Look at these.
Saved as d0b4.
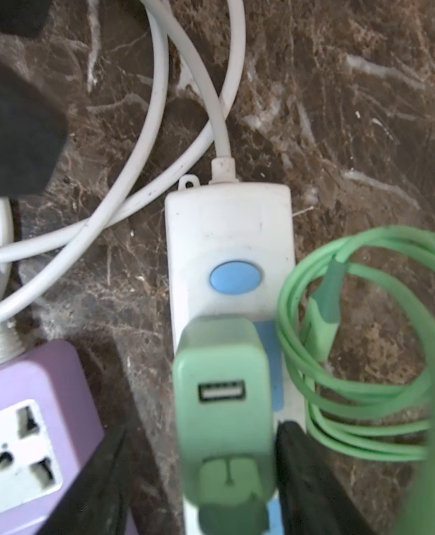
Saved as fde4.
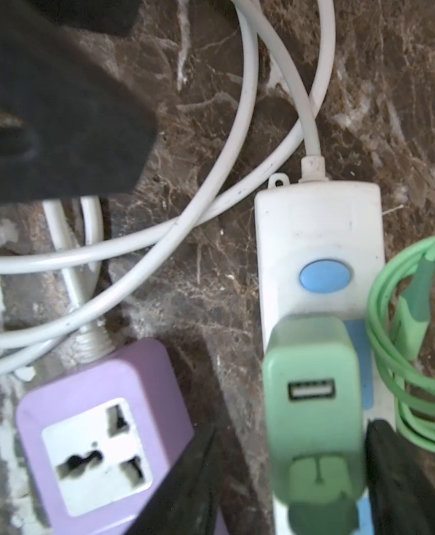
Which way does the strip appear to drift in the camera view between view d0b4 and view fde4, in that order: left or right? right
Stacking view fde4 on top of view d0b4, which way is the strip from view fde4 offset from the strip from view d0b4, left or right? right
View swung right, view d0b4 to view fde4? no
